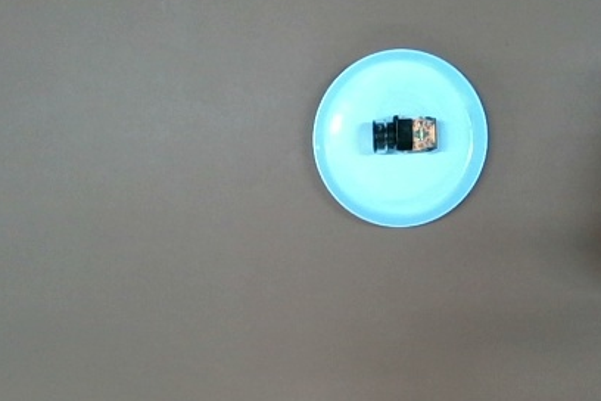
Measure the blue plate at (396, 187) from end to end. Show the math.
Actual size: about 18.6 cm
Endpoints: (400, 49), (400, 226)
Apparent size = 226 - 49 = 177 px
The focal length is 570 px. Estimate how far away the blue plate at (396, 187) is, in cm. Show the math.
Distance = focal length * actual size / apparent size = 570 * 18.6 / 177 = 59.9 cm
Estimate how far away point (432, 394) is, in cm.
67.9
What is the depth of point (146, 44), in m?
0.613
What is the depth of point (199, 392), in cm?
68.6
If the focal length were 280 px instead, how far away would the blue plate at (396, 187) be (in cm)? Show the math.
Distance = focal length * actual size / apparent size = 280 * 18.6 / 177 = 29.4 cm
